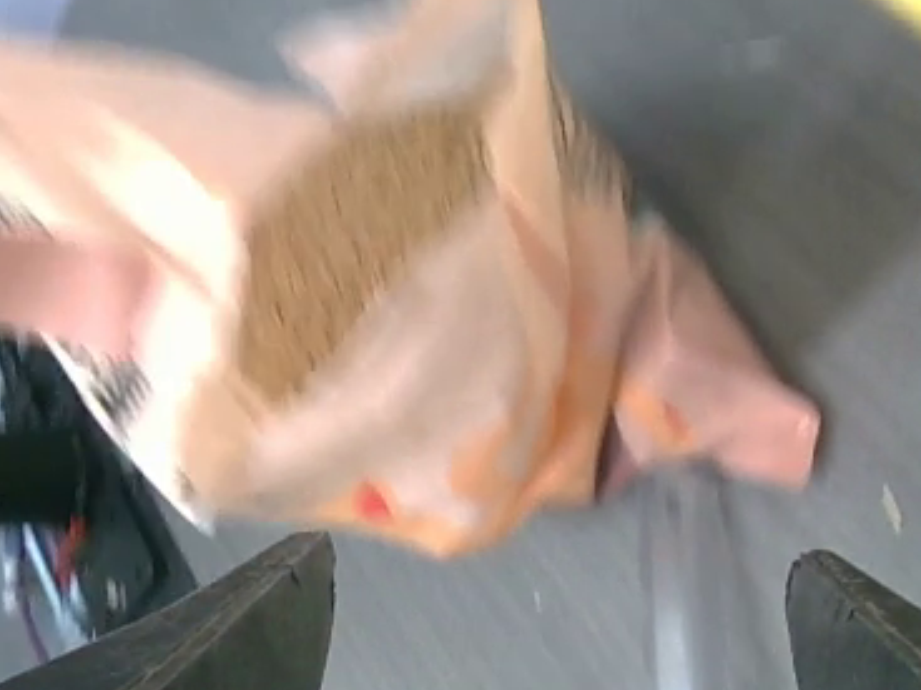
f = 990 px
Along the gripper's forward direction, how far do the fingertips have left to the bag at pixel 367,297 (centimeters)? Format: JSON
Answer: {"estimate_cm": 7.4}
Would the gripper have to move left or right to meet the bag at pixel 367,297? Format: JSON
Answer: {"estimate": "left"}
